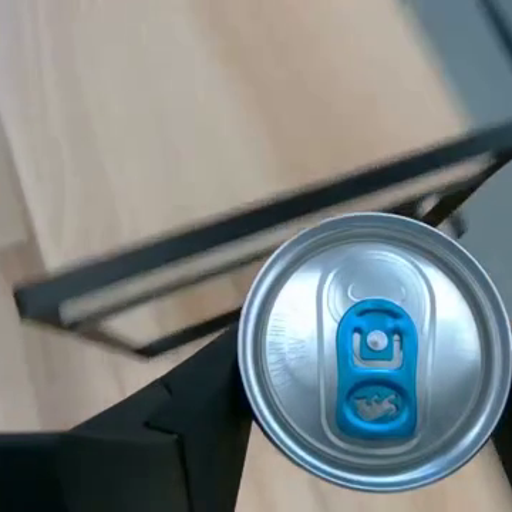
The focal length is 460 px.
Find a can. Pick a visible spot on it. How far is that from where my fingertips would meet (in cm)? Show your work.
Where the fingertips would meet: pixel (370, 337), depth ≈ 10.9 cm
Can: pixel (374, 340), depth ≈ 8.6 cm
Forward = object depth - fingertip depth = 8.6 - 10.9 = -2.3 cm
Right of the fingertips ≈ -0.1 cm
Down from the fingertips ≈ -0.3 cm
Straight-line distance = √(forward² + right² + down²) = √((-2.3)² + (-0.1)² + (-0.3)²) = 2.3 cm
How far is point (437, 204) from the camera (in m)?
0.23
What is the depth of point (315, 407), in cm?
8.4
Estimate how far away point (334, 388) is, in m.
0.08
